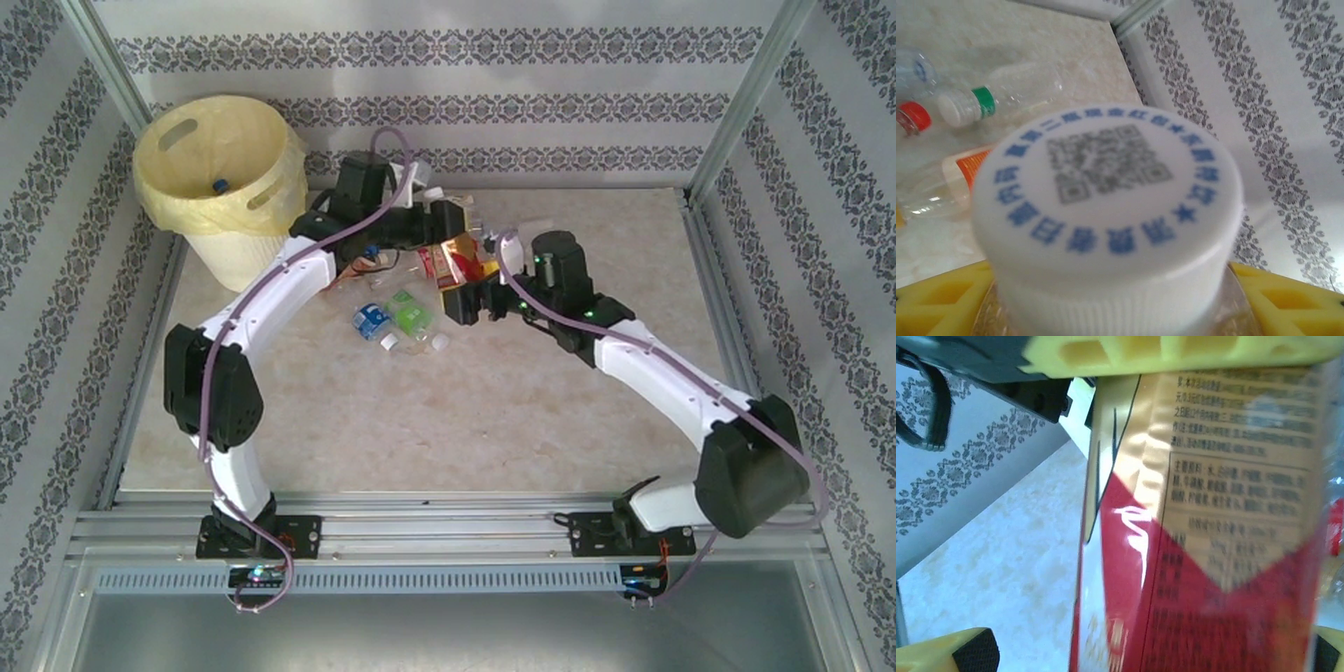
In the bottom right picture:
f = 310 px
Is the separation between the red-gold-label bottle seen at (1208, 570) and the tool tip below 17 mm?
no
